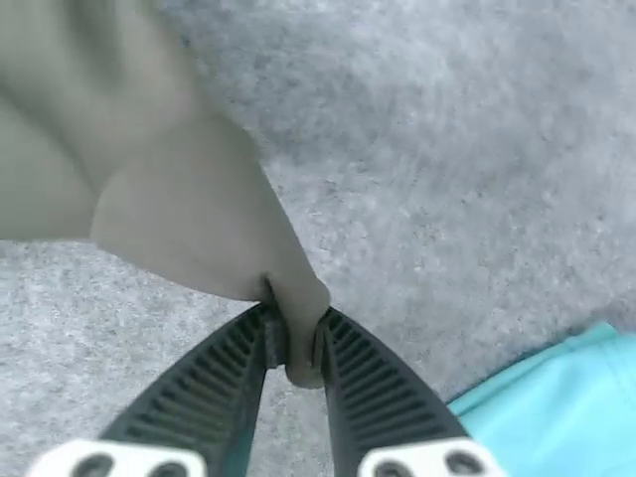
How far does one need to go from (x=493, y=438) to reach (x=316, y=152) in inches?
7.89

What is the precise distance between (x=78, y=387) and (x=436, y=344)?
0.21 meters

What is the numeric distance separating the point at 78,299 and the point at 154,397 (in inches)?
7.08

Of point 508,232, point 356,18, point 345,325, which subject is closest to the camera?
point 345,325

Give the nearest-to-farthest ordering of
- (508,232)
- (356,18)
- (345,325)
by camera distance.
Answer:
(345,325) < (356,18) < (508,232)

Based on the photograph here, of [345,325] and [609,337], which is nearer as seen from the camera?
[345,325]

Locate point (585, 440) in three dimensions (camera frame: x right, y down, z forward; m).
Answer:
(0.159, 0.124, 0.275)

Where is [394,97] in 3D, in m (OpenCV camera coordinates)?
(0.036, -0.076, 0.240)

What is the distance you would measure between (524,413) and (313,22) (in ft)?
0.82

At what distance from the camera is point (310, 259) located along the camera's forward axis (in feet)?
0.82

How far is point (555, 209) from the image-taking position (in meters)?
0.27

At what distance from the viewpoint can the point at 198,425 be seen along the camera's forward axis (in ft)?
0.27

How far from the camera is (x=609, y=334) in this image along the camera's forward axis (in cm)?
26.3

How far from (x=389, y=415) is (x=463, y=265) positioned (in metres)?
0.19

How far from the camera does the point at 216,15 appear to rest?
0.22 m

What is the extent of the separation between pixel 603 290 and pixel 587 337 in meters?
0.03

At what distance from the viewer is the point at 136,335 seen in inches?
9.72

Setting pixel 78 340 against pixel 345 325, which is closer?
pixel 345 325

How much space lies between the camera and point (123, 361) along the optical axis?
0.25m

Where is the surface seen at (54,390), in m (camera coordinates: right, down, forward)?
(-0.150, 0.083, 0.246)

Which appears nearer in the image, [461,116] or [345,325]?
[345,325]

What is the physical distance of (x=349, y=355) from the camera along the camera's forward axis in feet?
0.36

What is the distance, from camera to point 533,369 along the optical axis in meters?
0.27
